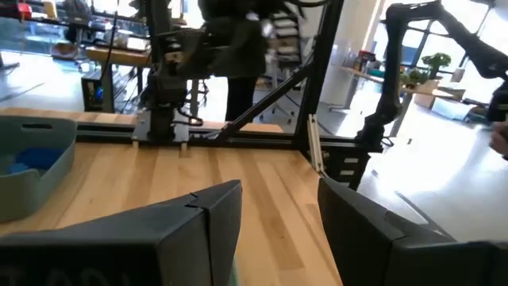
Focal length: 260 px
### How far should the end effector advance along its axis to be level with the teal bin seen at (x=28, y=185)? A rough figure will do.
0.20 m

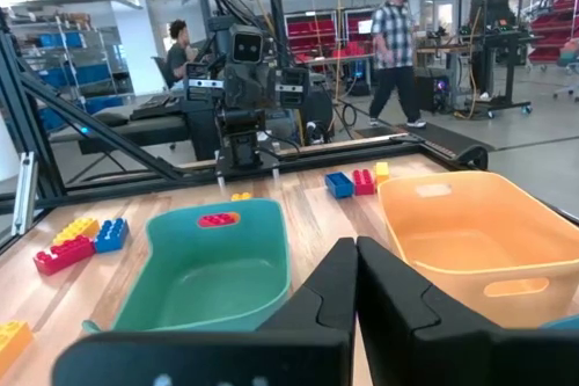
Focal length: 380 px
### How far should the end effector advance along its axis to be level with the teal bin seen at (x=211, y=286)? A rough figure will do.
0.25 m

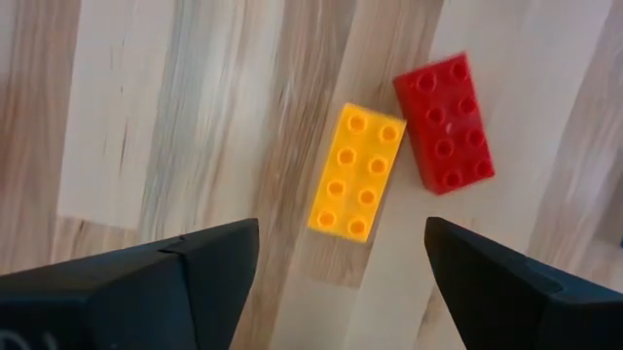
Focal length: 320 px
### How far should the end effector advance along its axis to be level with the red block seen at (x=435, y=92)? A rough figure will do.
0.06 m

